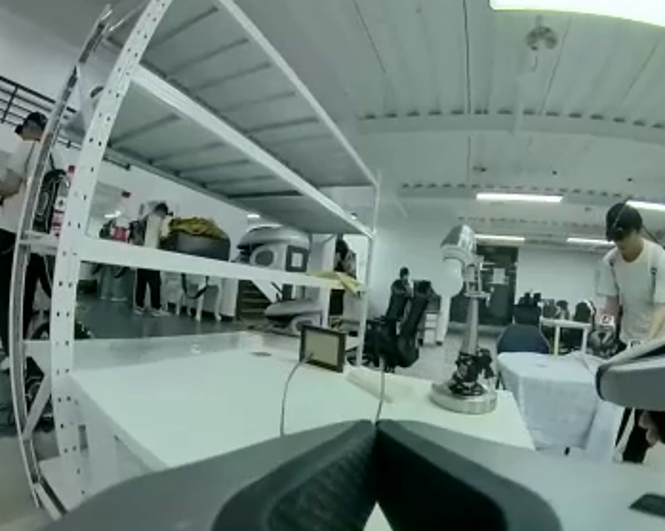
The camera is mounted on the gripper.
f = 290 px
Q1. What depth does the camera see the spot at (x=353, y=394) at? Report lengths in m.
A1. The range from the camera to the spot at (x=353, y=394) is 0.583 metres.

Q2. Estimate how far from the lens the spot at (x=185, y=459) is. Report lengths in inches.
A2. In this image, the depth of the spot at (x=185, y=459) is roughly 11.6 inches.

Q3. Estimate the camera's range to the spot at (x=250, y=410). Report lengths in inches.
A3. From the viewpoint of this photo, the spot at (x=250, y=410) is 18.4 inches away.

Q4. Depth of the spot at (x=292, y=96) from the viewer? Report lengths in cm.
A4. The camera sees the spot at (x=292, y=96) at a depth of 123.6 centimetres.

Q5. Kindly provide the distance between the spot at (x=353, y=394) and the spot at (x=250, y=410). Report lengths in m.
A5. distance from the spot at (x=353, y=394) to the spot at (x=250, y=410) is roughly 0.223 metres

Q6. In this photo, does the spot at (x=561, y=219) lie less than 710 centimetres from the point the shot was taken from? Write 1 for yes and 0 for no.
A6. 1

